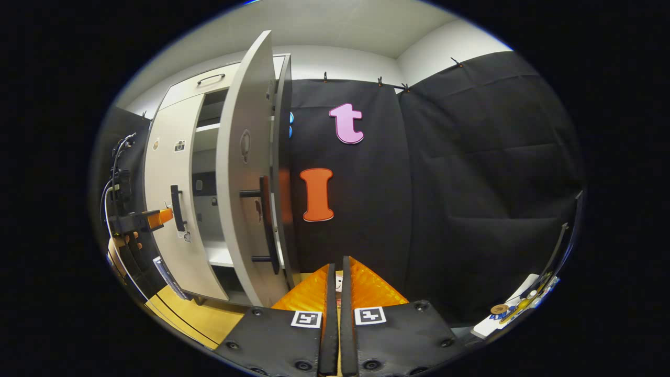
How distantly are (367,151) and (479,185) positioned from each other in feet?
2.13

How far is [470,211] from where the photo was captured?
61.3cm

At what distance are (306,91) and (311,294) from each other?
1073 mm

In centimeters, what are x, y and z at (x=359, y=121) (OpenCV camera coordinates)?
(14.0, -48.5, 91.4)

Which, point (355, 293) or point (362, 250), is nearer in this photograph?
point (355, 293)

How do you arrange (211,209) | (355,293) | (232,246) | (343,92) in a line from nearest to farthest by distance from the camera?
(355,293), (232,246), (211,209), (343,92)

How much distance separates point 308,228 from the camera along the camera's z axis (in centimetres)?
89.4

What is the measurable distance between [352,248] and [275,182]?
2.583 feet

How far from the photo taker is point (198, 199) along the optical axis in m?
0.59

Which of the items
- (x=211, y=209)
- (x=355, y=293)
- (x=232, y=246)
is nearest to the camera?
(x=355, y=293)

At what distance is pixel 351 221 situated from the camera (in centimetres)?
93.8

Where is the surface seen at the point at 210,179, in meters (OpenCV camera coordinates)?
(-0.566, -0.068, 0.600)

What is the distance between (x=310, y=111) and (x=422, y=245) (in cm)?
114.0

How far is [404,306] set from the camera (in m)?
0.06

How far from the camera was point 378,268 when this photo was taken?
3.219 feet

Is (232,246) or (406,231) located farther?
(406,231)

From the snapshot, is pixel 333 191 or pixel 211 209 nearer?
pixel 211 209

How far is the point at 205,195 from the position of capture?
60.5 cm

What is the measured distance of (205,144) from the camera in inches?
18.01

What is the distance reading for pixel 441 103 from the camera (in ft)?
2.22

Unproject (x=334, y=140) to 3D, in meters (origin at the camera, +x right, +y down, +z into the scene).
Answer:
(-0.009, -0.328, 0.882)

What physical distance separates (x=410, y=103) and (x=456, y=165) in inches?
23.99

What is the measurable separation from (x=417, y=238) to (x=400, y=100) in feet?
3.57
